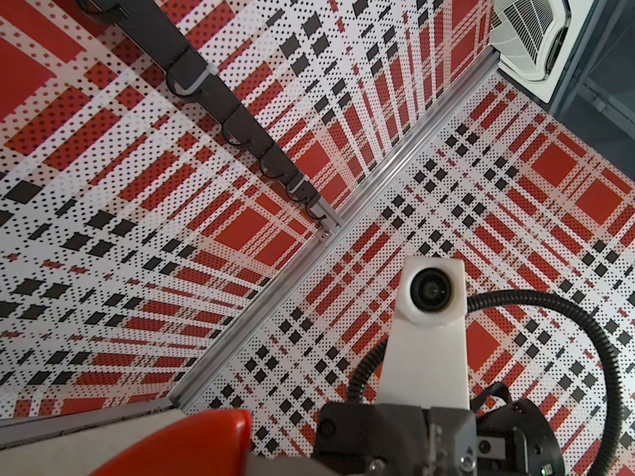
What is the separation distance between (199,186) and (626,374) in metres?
0.77

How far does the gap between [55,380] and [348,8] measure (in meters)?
0.62

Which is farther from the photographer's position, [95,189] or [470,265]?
[470,265]

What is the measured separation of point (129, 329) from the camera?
670 mm

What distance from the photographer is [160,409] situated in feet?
2.65

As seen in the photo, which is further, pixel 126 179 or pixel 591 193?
pixel 591 193

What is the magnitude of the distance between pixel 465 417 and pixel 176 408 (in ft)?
2.56

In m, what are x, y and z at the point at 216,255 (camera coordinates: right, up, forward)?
(-0.150, -0.028, 0.678)

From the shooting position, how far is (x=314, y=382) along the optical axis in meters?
0.80

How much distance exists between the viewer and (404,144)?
821mm

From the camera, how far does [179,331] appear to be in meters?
0.76

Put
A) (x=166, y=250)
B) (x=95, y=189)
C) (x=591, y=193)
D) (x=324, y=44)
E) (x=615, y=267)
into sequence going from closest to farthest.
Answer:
(x=95, y=189) < (x=324, y=44) < (x=166, y=250) < (x=615, y=267) < (x=591, y=193)

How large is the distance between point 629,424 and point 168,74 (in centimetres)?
83.7

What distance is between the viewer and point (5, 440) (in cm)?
55.7

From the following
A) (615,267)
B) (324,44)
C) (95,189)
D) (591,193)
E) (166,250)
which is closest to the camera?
(95,189)

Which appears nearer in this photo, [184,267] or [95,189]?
[95,189]

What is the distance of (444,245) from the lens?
0.77 m

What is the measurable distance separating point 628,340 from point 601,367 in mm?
71

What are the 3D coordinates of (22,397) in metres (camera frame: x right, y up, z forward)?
(-0.377, -0.202, 0.614)

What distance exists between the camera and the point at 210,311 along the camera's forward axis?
30.66 inches

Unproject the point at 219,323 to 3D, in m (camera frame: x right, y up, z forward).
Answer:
(-0.180, -0.159, 0.819)

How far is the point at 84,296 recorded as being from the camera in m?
0.57

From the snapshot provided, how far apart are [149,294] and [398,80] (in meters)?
0.50
